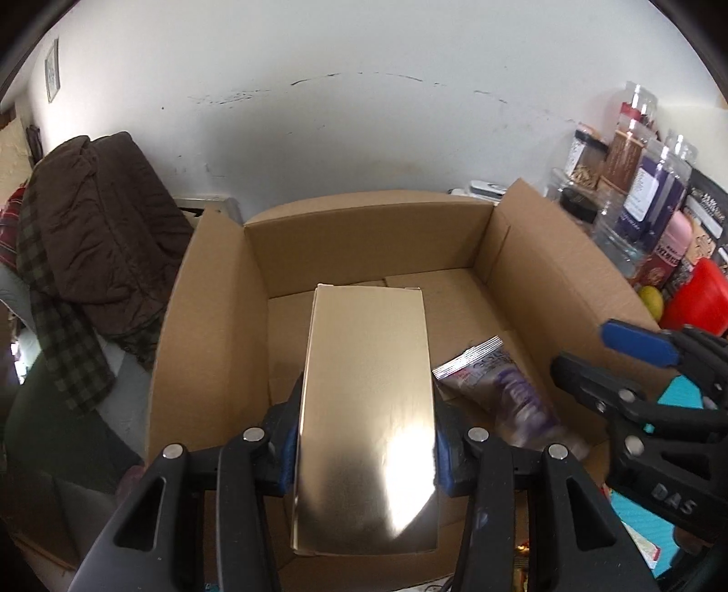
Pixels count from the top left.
What distance is the shiny gold carton located at (366, 409) from the camera at (cm)?
Answer:
~8.5 centimeters.
camera to the surface at (568, 165) longer than camera to the open cardboard box located at (364, 237)? Answer yes or no.
Answer:
Yes.
How much is the distance from the surface at (403, 513) to the shiny gold carton located at (366, 409) (cm)?
Answer:
~3.6 centimeters.
